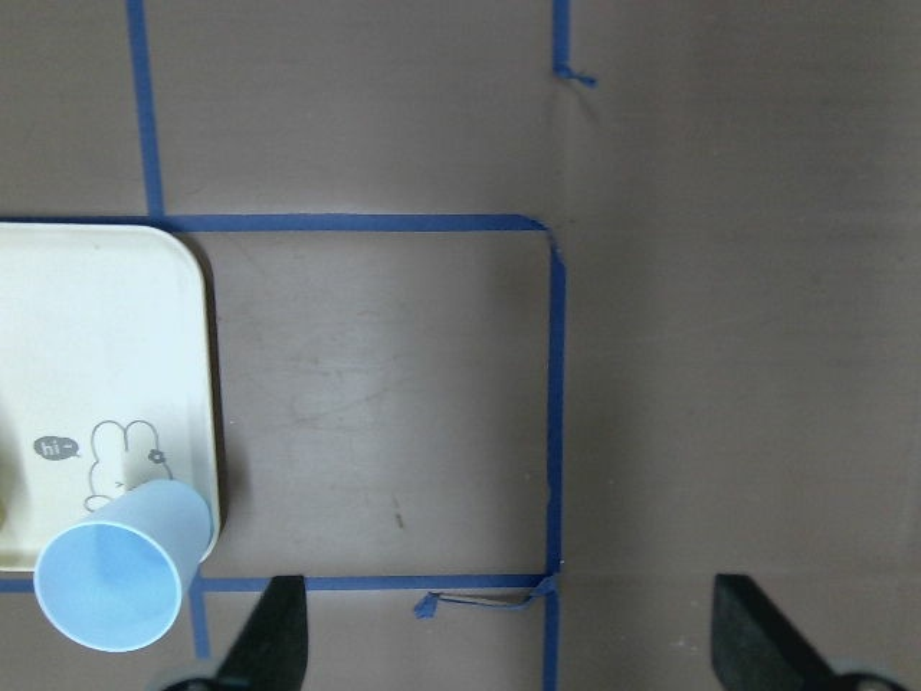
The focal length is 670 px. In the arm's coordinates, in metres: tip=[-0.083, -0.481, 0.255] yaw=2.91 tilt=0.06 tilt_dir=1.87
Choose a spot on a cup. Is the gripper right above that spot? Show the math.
Cup: pixel (112, 575)
Spot straight below the gripper: (475, 372)
Offset right in the picture ≈ -0.223 m
Offset up in the picture ≈ -0.114 m
Picture right, in the arm's axes = (cos(yaw), sin(yaw)) = (cos(2.91), sin(2.91)) = (-0.973, 0.230)
Picture up, in the arm's axes = (-sin(yaw), cos(yaw)) = (-0.230, -0.973)
Move = offset right × picture right + offset up × picture up = -0.223 × (-0.973, 0.230) + (-0.114) × (-0.230, -0.973) = (0.243, 0.060) m
New position = tip + move = (-0.083, -0.481) + (0.243, 0.060) = (0.160, -0.421) m
Distance to move = √(0.243² + 0.060²) = 0.250 m
Lined up (within 0.02 m)? 0.250 ≥ 0.02, so no
